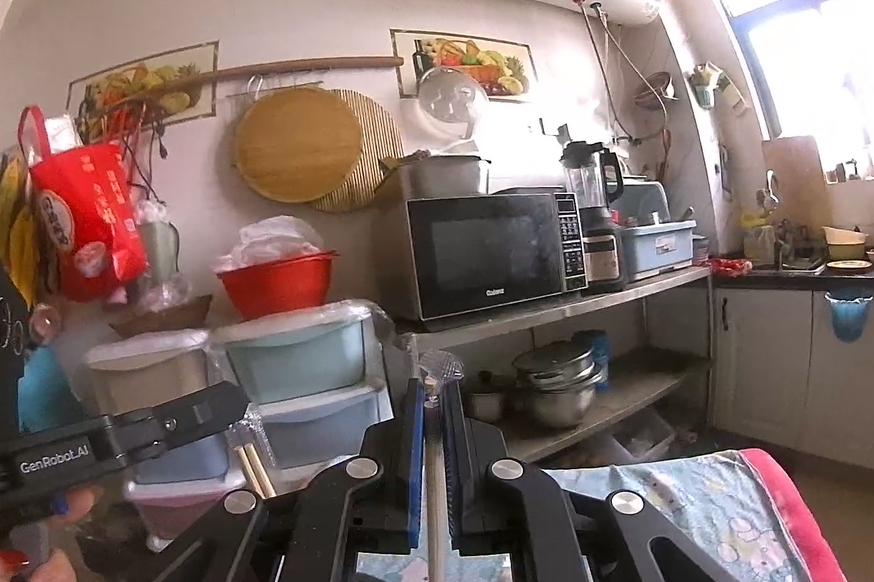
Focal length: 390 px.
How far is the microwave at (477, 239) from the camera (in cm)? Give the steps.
True size ≈ 25.2 cm
Endpoints: (472, 196), (485, 309)
Size in the image = sqrt((485 - 472)^2 + (309 - 196)^2) = 114 px
Distance = focal length * true size / size in the image = 390 * 25.2 / 114 = 86.2 cm
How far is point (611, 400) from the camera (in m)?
1.08
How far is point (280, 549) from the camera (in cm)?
6.3
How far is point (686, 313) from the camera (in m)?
1.30
